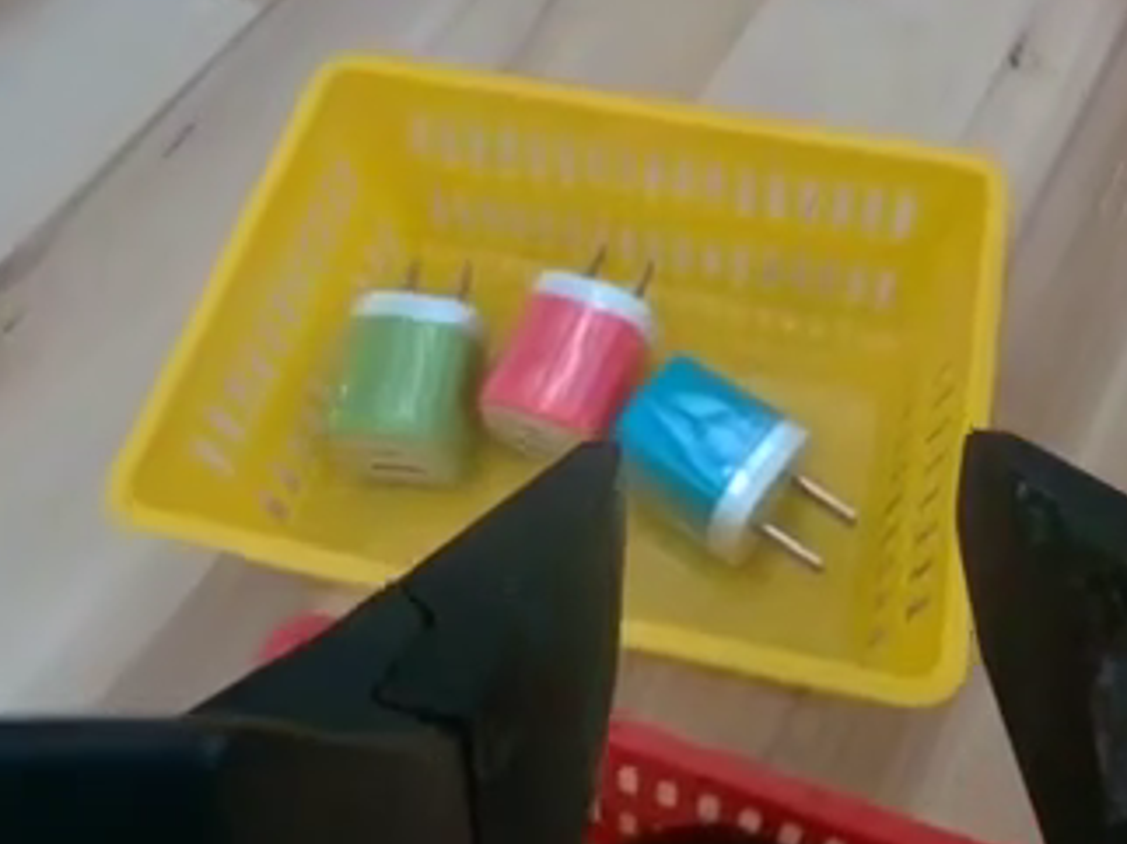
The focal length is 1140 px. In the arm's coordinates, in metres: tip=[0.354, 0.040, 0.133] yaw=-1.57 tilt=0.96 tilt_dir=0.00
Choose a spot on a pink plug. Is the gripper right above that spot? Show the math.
Pink plug: at (565, 355)
Going straight down, the gripper lands at: (763, 794)
Gap right in the image ≈ -0.041 m
Gap up in the image ≈ 0.081 m
Image right, in the arm's axes = (cos(yaw), sin(yaw)) = (cos(-1.57), sin(-1.57)) = (0.001, -1.000)
Image up, in the arm's axes = (-sin(yaw), cos(yaw)) = (1.000, 0.001)
Move = gap right × image right + gap up × image up = -0.041 × (0.001, -1.000) + 0.081 × (1.000, 0.001) = (0.081, 0.041) m
New position = tip + move = (0.354, 0.040) + (0.081, 0.041) = (0.435, 0.081) m
Length of the move = √(0.081² + 0.041²) = 0.091 m
Lined up (within 0.02 m)? 0.091 ≥ 0.02, so no
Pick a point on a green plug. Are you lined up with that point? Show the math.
Green plug: at (404, 390)
Going straight down, the gripper lands at: (763, 794)
Gap right in the image ≈ -0.074 m
Gap up in the image ≈ 0.073 m
Image right, in the arm's axes = (cos(yaw), sin(yaw)) = (cos(-1.57), sin(-1.57)) = (0.001, -1.000)
Image up, in the arm's axes = (-sin(yaw), cos(yaw)) = (1.000, 0.001)
Move = gap right × image right + gap up × image up = -0.074 × (0.001, -1.000) + 0.073 × (1.000, 0.001) = (0.073, 0.074) m
New position = tip + move = (0.354, 0.040) + (0.073, 0.074) = (0.427, 0.114) m
Length of the move = √(0.073² + 0.074²) = 0.104 m
Lined up (within 0.02 m)? 0.104 ≥ 0.02, so no
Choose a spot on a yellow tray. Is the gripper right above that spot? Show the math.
Yellow tray: at (239, 407)
Going straight down, the gripper lands at: (763, 794)
Gap right in the image ≈ -0.104 m
Gap up in the image ≈ 0.065 m
Image right, in the arm's axes = (cos(yaw), sin(yaw)) = (cos(-1.57), sin(-1.57)) = (0.001, -1.000)
Image up, in the arm's axes = (-sin(yaw), cos(yaw)) = (1.000, 0.001)
Move = gap right × image right + gap up × image up = -0.104 × (0.001, -1.000) + 0.065 × (1.000, 0.001) = (0.065, 0.104) m
New position = tip + move = (0.354, 0.040) + (0.065, 0.104) = (0.419, 0.144) m
Length of the move = √(0.065² + 0.104²) = 0.123 m
Lined up (within 0.02 m)? 0.123 ≥ 0.02, so no
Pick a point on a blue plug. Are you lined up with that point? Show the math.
Blue plug: at (719, 453)
Going straight down, the gripper lands at: (763, 794)
Gap right in the image ≈ -0.008 m
Gap up in the image ≈ 0.059 m
Image right, in the arm's axes = (cos(yaw), sin(yaw)) = (cos(-1.57), sin(-1.57)) = (0.001, -1.000)
Image up, in the arm's axes = (-sin(yaw), cos(yaw)) = (1.000, 0.001)
Move = gap right × image right + gap up × image up = -0.008 × (0.001, -1.000) + 0.059 × (1.000, 0.001) = (0.059, 0.008) m
New position = tip + move = (0.354, 0.040) + (0.059, 0.008) = (0.413, 0.048) m
Length of the move = √(0.059² + 0.008²) = 0.060 m
Lined up (within 0.02 m)? 0.060 ≥ 0.02, so no
